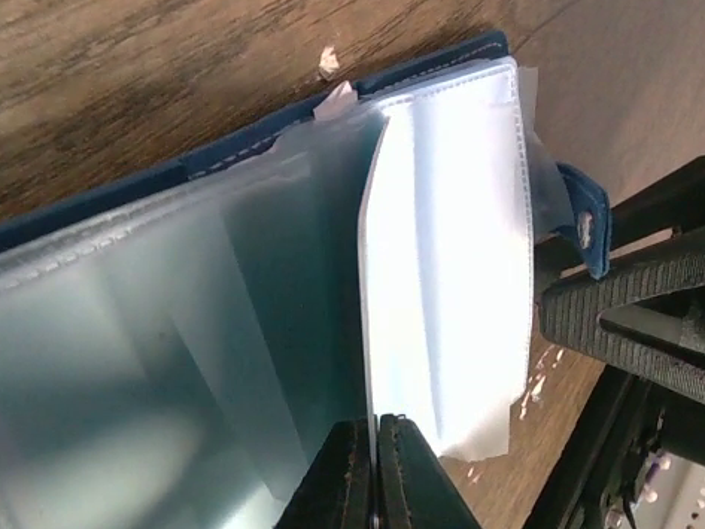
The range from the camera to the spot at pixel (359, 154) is 109 mm.
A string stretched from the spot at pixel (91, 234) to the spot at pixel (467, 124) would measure 81 mm.
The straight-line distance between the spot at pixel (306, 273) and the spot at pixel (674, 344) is 115 mm.
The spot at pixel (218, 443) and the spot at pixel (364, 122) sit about 61 mm from each other.
